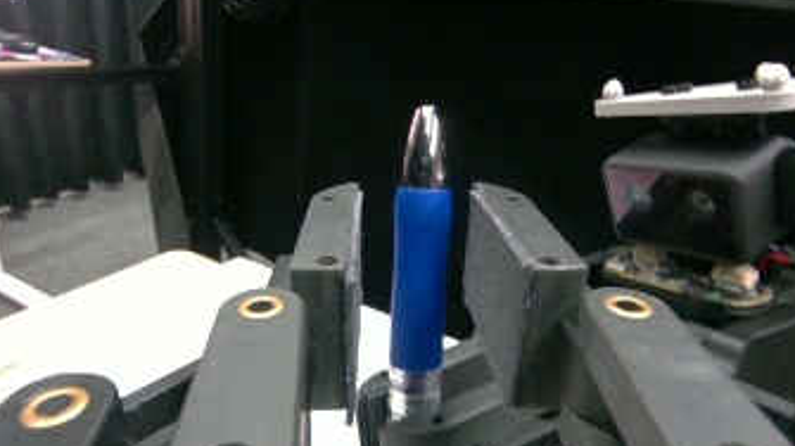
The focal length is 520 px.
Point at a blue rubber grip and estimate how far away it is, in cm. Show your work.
Pixel: (423, 207)
Opposite edges: (418, 371), (424, 191)
Size in pixels = sqrt((424 - 418)^2 + (371 - 191)^2) = 180 px
True size ≈ 4.0 cm
Depth = focal length * true size / size in pixels = 520 * 4.0 / 180 = 11.6 cm
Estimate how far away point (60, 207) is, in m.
2.165
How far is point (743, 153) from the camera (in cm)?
14.4
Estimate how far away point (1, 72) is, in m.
0.959
